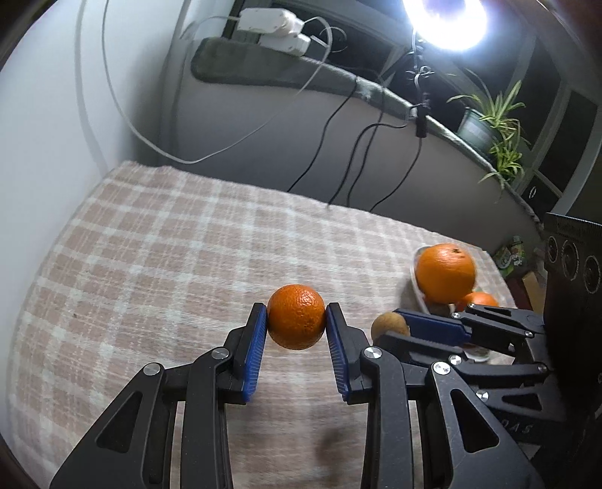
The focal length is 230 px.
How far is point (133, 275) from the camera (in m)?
0.164
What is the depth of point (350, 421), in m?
0.138
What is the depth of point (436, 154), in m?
0.429
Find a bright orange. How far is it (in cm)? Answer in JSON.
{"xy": [295, 308], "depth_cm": 11.5}
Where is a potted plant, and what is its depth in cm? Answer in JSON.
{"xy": [475, 126], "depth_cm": 43.6}
